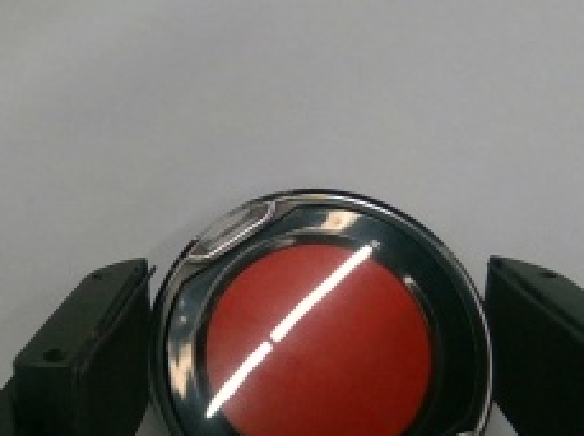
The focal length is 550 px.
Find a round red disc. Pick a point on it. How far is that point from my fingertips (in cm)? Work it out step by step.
Where the fingertips would meet: pixel (309, 296), depth ~ 11.2 cm
Round red disc: pixel (320, 353), depth ~ 8.0 cm
Ahead = object depth - fingertip depth = 8.0 - 11.2 = -3.2 cm
Right of the fingertips ~ -0.2 cm
Down from the fingertips ~ 0.6 cm
Total distance = sqrt(ahead**2 + right**2 + down**2) = sqrt((-3.2)**2 + (-0.2)**2 + 0.6**2) = 3.3 cm
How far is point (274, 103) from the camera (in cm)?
12.9
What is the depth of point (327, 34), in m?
0.136
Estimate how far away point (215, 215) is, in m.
0.118
